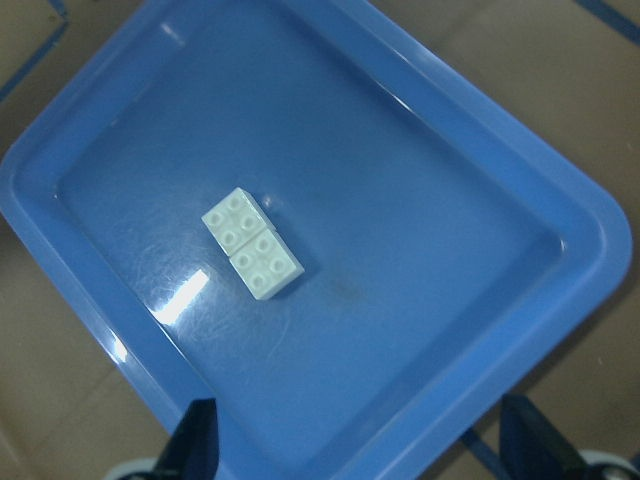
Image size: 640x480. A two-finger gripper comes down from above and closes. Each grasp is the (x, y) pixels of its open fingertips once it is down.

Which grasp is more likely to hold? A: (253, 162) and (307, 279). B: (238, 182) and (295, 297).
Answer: B

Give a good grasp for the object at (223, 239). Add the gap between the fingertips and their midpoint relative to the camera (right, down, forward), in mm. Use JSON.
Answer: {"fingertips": [[223, 270], [290, 218]], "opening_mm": 56, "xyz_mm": [-45, 5, 300]}

